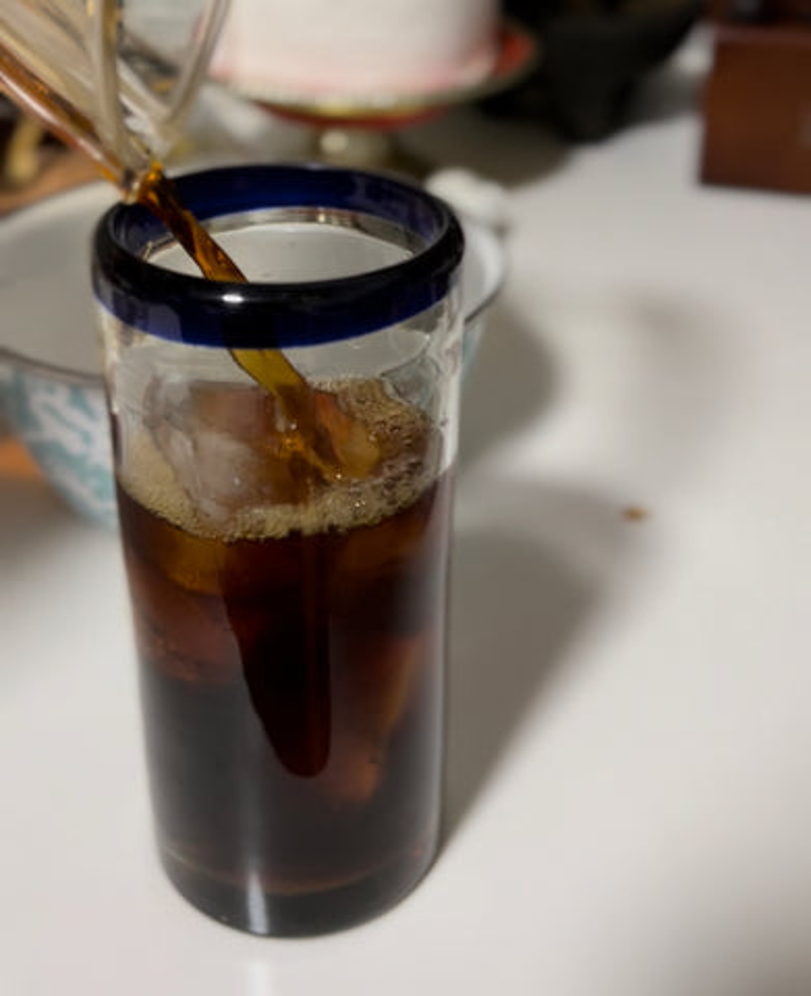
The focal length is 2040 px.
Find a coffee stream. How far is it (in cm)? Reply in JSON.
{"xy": [272, 368], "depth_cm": 39.9}
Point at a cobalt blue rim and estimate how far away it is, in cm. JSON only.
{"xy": [276, 301], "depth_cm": 38.4}
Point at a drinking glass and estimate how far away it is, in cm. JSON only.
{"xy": [287, 534], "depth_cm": 41.1}
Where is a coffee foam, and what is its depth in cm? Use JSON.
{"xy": [326, 501], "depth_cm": 41.2}
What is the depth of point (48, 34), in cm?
41.4
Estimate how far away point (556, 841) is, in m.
0.491
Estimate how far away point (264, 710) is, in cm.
43.3
